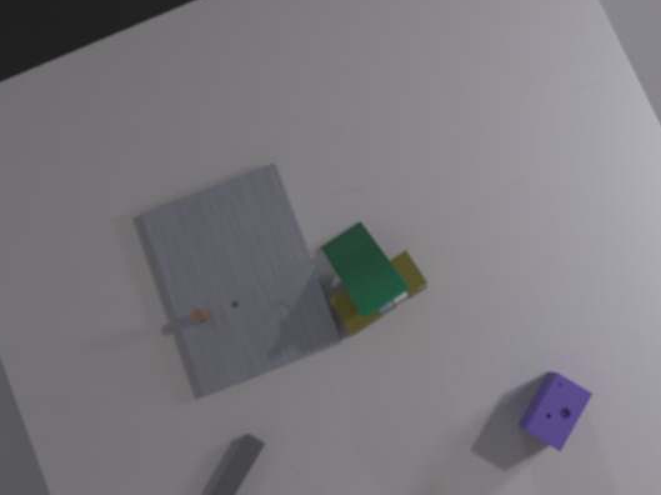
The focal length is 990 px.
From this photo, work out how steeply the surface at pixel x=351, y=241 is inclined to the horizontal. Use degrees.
55
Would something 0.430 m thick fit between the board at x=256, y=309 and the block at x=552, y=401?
no
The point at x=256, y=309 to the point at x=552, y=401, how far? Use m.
0.337
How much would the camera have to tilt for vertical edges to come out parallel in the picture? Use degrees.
82
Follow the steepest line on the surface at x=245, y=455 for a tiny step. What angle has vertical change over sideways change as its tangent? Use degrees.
1
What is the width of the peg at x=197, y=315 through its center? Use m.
0.013
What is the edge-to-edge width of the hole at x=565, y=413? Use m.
0.011
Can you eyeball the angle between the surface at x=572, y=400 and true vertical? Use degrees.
89
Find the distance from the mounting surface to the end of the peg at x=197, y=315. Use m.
0.035
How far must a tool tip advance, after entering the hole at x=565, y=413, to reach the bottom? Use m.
0.006
